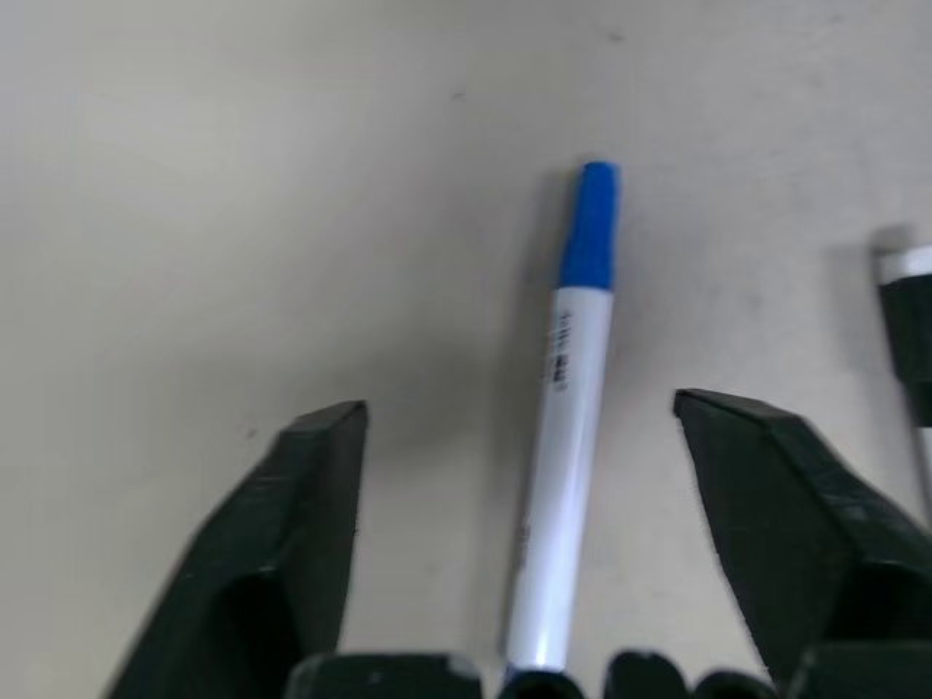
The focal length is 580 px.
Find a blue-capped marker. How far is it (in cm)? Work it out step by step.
Position in the image: (555, 520)
Edge pixels: (540, 416), (595, 424)
Apparent span = sqrt((595 - 540)^2 + (424 - 416)^2) = 56 px
Physical span ≈ 1.3 cm
Distance from the camera = focal length * physical span / apparent span = 580 * 1.3 / 56 = 13.5 cm
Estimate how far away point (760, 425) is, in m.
0.079
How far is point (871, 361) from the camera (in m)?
0.136
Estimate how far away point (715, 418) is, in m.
0.093
